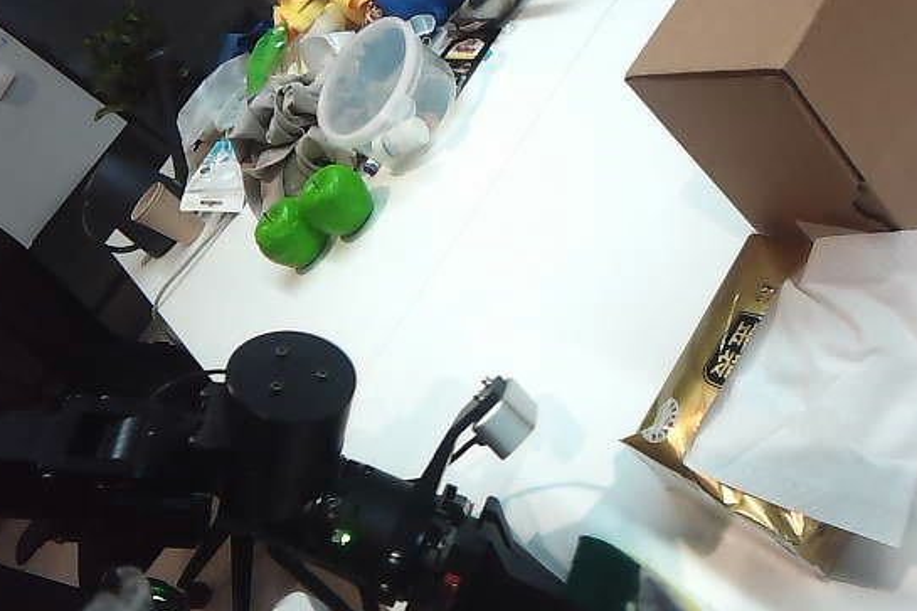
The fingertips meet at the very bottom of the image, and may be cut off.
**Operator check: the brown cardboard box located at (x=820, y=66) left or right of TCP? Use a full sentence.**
The side of the gripper that the brown cardboard box located at (x=820, y=66) is on is the right.

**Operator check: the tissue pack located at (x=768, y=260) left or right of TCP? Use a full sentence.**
The side of the gripper that the tissue pack located at (x=768, y=260) is on is the right.

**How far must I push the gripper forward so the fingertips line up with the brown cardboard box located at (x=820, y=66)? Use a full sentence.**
The forward distance from the fingertips along the tool axis to the brown cardboard box located at (x=820, y=66) is 22.7 centimetres.

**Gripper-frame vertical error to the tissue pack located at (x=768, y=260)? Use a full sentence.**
The TCP, moving up or down in the gripper's own frame to center on the tissue pack located at (x=768, y=260), needs to go 10.7 centimetres down.

